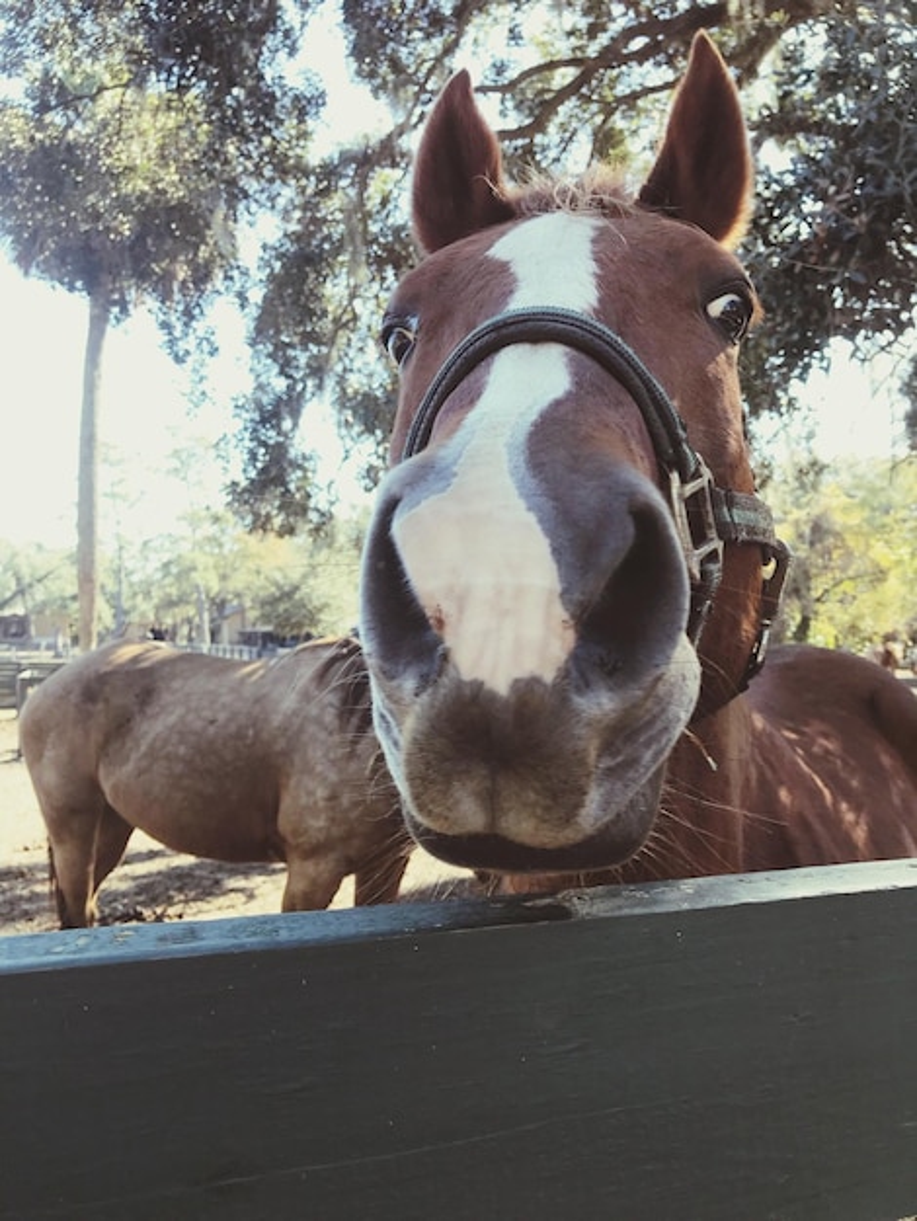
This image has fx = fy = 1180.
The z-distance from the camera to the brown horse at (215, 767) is 4.7 m.
